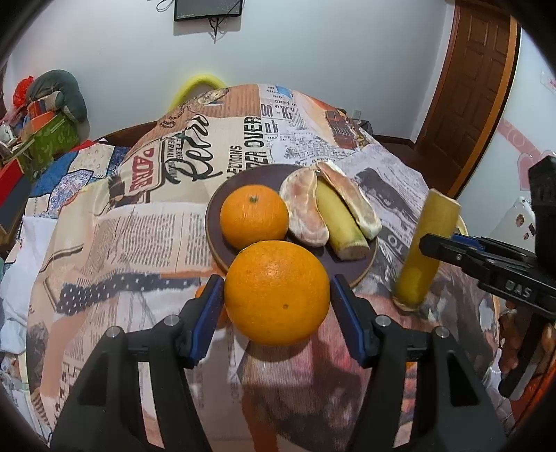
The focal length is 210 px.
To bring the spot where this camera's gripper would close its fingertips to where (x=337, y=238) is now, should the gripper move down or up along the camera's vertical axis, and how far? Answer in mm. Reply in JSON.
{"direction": "up", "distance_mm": 21}

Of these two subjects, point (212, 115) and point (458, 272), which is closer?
point (458, 272)

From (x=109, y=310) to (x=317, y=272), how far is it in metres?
0.18

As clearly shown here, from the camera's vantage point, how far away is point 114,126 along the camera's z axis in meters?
1.04

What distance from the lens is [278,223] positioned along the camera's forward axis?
18.8 cm

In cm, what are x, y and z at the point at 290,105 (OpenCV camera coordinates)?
(3.3, -33.9, 54.5)

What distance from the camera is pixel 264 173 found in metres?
0.28

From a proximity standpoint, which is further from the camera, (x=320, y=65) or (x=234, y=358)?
(x=320, y=65)

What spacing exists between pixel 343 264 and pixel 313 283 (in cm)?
11.7

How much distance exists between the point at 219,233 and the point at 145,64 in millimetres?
1405

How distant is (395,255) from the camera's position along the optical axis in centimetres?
22.6

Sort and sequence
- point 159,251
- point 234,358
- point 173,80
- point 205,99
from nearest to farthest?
1. point 234,358
2. point 159,251
3. point 205,99
4. point 173,80

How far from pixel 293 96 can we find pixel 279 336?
2.174 ft

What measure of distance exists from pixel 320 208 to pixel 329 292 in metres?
0.13

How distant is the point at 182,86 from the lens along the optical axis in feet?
3.47

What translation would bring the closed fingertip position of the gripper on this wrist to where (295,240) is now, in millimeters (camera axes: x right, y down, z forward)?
(18, -18, 100)

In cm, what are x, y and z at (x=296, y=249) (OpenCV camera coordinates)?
(1.0, 1.4, 11.6)

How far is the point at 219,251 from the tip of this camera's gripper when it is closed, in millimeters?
86

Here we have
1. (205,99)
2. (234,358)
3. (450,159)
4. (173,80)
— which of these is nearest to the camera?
(234,358)

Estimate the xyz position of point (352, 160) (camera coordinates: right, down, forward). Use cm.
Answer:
(14.1, -12.2, 37.9)

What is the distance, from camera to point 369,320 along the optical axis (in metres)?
0.08

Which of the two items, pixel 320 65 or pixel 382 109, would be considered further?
pixel 382 109

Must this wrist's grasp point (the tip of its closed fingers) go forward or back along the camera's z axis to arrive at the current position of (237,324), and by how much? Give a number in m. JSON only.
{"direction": "back", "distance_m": 0.023}

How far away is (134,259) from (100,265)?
0.183ft

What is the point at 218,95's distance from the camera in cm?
51.3

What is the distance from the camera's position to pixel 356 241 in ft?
0.65

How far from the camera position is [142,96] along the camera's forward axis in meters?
0.99
